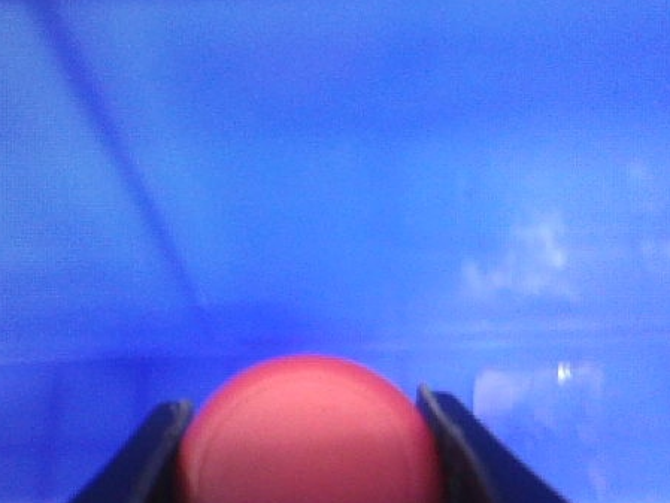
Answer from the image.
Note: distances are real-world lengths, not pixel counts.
The estimated distance from point (493, 173) to point (473, 347) is 7.9 centimetres.
The estimated distance from point (405, 387) to point (643, 73) is 10.7 centimetres.
The estimated distance from point (448, 139) to point (582, 130) is 2.0 centimetres.
Depth-wise, of point (405, 387) and point (582, 130), the nearer is point (582, 130).
Point (473, 347) is farther from the camera than point (643, 73) by 9.0 centimetres.
Point (279, 191) is at a depth of 12.4 centimetres.
